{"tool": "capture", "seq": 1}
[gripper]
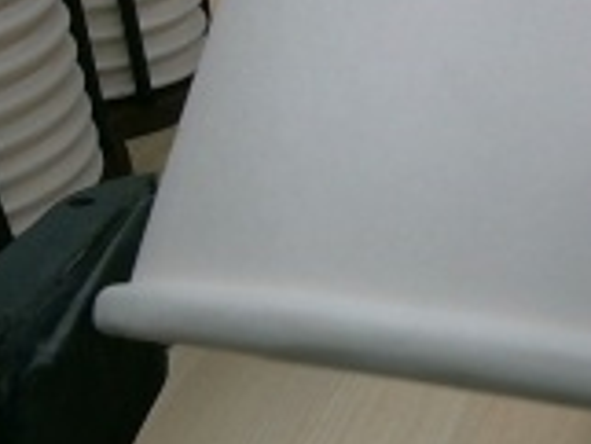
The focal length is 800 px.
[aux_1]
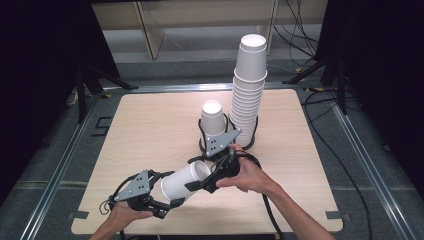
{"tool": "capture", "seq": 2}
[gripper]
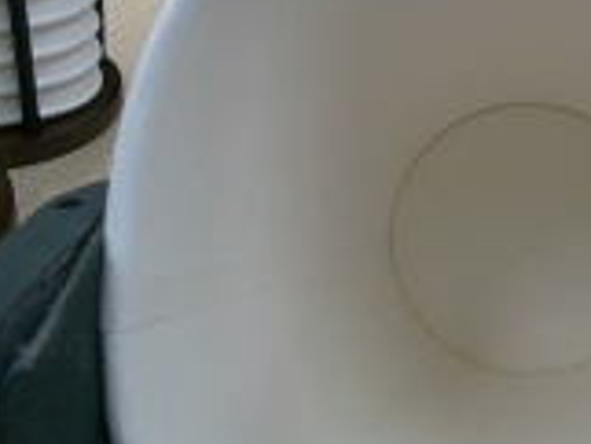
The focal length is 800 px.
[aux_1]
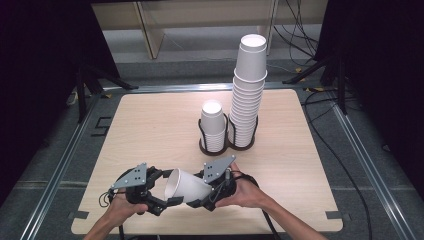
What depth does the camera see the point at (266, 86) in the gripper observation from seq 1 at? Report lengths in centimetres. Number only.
6.9

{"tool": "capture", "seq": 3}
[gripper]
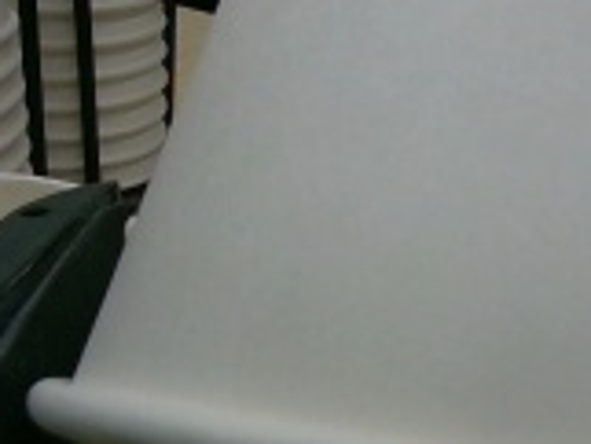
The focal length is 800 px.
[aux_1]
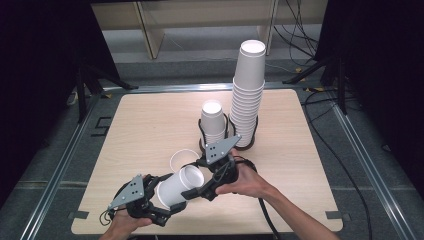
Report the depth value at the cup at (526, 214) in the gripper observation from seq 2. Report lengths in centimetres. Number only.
11.6

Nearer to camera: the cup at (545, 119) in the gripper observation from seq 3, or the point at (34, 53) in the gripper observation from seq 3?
cup at (545, 119) in the gripper observation from seq 3

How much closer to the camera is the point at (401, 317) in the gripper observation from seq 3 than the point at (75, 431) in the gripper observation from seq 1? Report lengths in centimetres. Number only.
2.9

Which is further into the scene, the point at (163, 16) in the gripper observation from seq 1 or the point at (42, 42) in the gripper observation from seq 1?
point at (163, 16) in the gripper observation from seq 1

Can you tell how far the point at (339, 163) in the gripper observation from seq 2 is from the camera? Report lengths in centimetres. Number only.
10.2

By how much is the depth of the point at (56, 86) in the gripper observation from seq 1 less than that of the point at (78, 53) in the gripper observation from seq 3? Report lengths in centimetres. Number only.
5.6

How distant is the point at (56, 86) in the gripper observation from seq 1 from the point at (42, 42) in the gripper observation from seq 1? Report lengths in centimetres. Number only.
1.5

